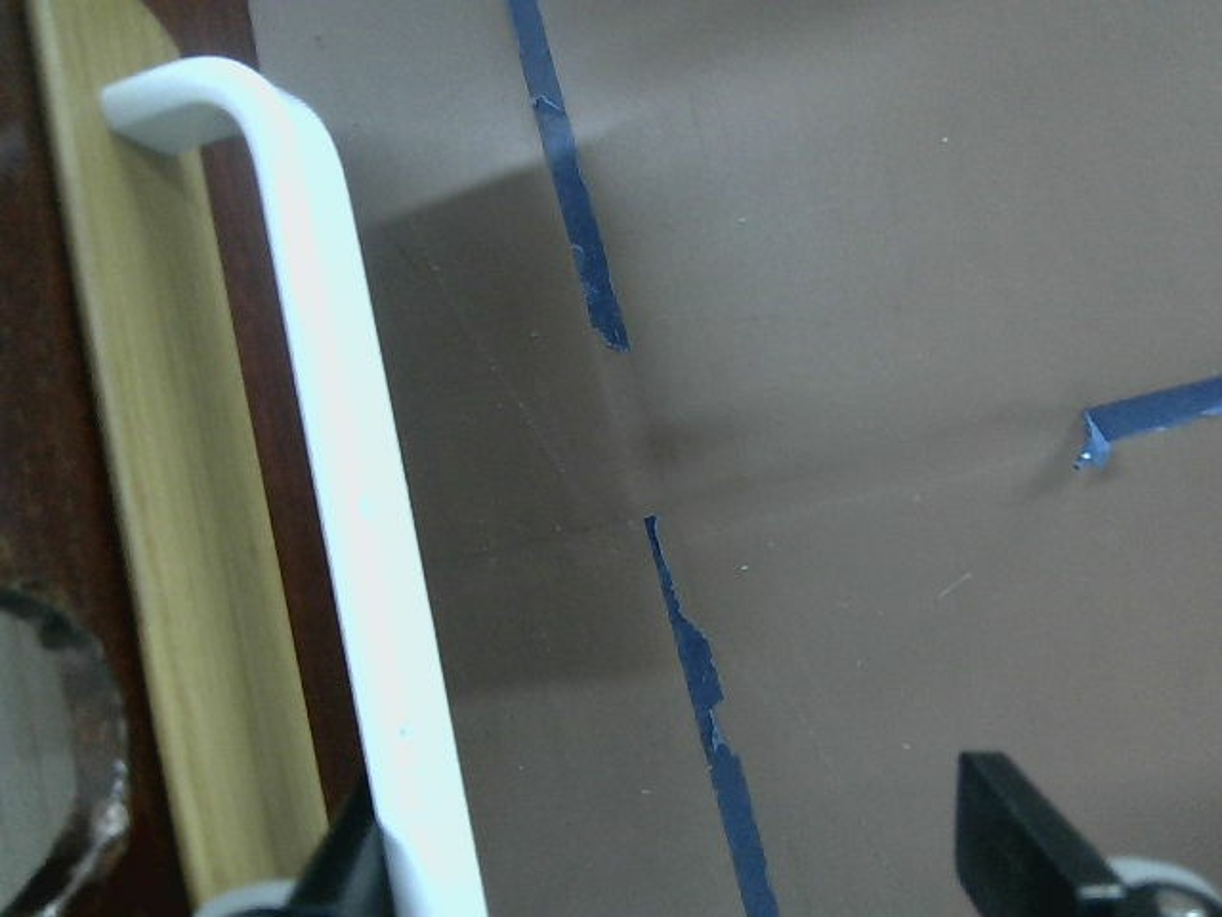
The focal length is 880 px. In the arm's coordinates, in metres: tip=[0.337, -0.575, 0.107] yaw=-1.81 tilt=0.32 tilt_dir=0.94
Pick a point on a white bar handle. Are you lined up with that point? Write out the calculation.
White bar handle: pixel (176, 106)
Spot straight below the gripper: (764, 662)
Error right in the image ≈ -0.074 m
Error up in the image ≈ 0.119 m
Image right, in the arm's axes = (cos(yaw), sin(yaw)) = (cos(-1.81), sin(-1.81)) = (-0.237, -0.972)
Image up, in the arm's axes = (-sin(yaw), cos(yaw)) = (0.972, -0.237)
Move = error right * image right + error up * image up = -0.074 * (-0.237, -0.972) + 0.119 * (0.972, -0.237) = (0.133, 0.044) m
New position = tip + move = (0.337, -0.575) + (0.133, 0.044) = (0.470, -0.531) m
Distance to move = sqrt(0.133^2 + 0.044^2) = 0.140 m
Lined up (within 0.02 m)? 0.140 >= 0.02, so no
